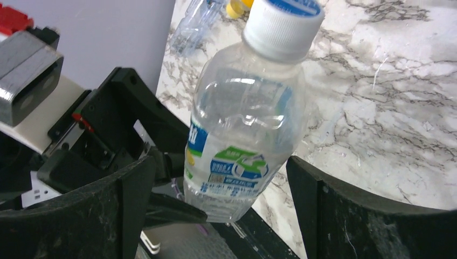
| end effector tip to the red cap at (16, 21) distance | 13.8cm. |
